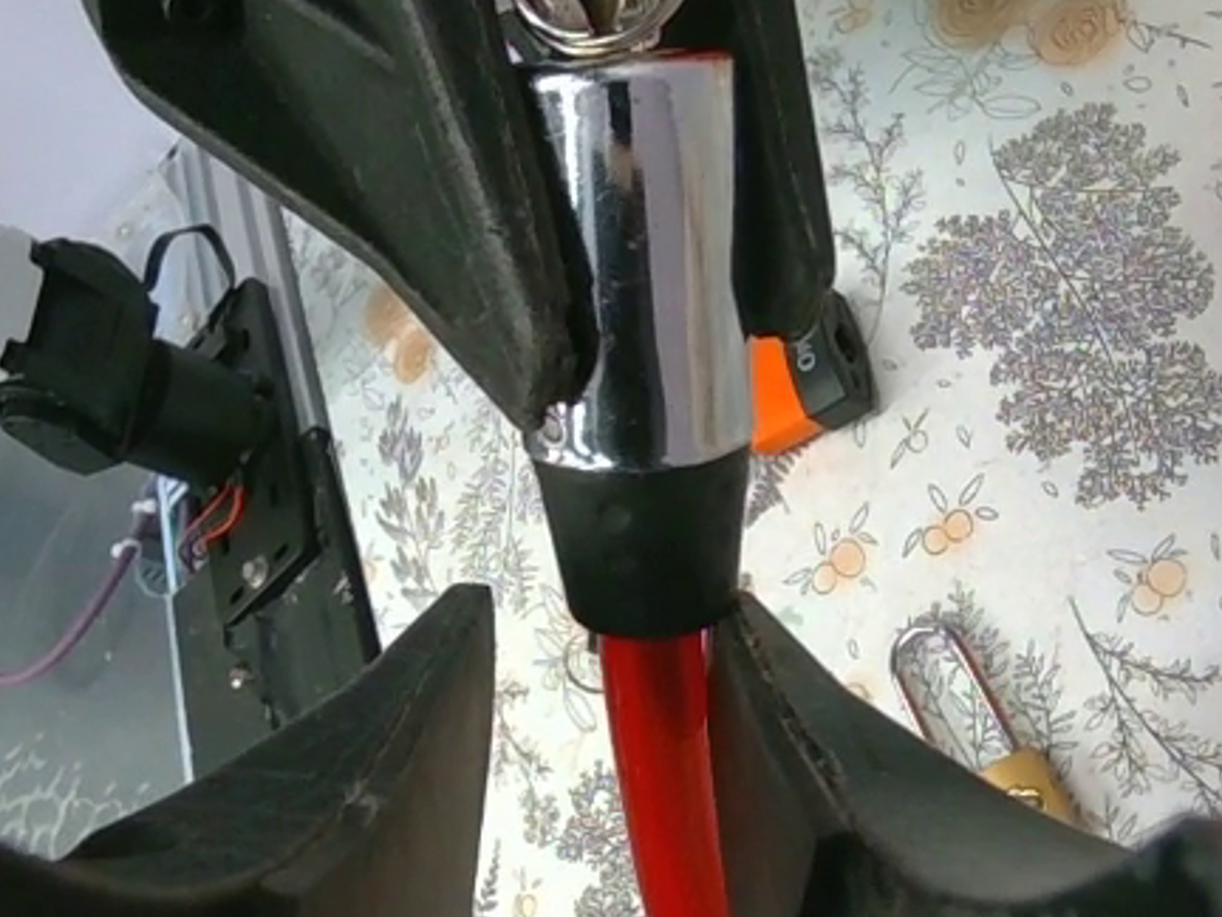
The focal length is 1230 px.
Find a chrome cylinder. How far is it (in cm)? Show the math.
Position in the image: (640, 111)
Edge pixels: (640, 58), (640, 471)
Apparent size = 471 - 58 = 413 px
Physical size: about 3.8 cm
Distance from the camera = focal length * physical size / apparent size = 1230 * 3.8 / 413 = 11.3 cm
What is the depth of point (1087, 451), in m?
0.338
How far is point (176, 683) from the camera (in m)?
0.602
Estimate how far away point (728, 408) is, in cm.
12.1
